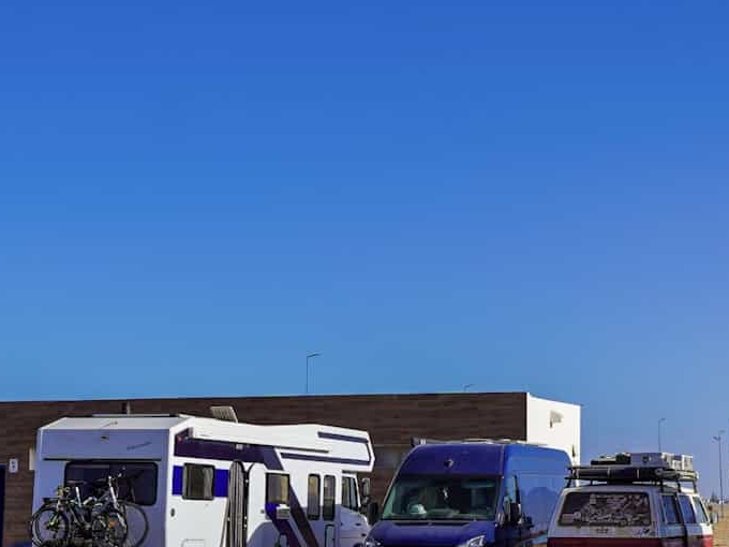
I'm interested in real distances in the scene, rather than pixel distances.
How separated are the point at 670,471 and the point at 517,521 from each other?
2.44 m

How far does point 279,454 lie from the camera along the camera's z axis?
24.6 metres

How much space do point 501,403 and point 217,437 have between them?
13.2 metres

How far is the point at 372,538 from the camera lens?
71.6 ft

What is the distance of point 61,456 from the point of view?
22.2 metres

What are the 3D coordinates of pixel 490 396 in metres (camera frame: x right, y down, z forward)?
(2.89, 2.82, 35.14)

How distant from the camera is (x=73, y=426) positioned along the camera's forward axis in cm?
2242

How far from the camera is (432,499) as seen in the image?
887 inches

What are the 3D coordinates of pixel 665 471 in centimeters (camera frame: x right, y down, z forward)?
(448, 295, 2274)

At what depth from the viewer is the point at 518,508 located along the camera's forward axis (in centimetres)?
2305

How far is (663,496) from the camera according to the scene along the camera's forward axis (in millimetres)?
22270

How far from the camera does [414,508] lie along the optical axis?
22.5 metres

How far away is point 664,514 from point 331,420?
51.8 feet

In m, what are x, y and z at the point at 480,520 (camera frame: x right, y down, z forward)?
(1.67, 3.55, 21.95)

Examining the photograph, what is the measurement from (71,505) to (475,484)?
580cm

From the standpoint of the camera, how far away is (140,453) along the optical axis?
71.1 feet

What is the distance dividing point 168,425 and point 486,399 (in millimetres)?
14494
